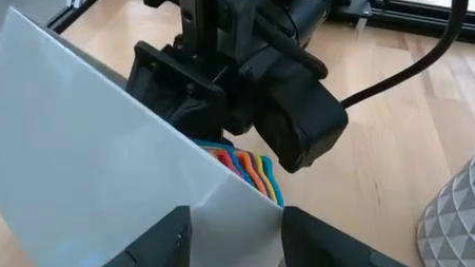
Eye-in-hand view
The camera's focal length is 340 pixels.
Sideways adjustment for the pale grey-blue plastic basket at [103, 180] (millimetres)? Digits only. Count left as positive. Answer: 51
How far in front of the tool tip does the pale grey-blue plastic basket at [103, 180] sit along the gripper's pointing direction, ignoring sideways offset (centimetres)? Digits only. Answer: 2.8
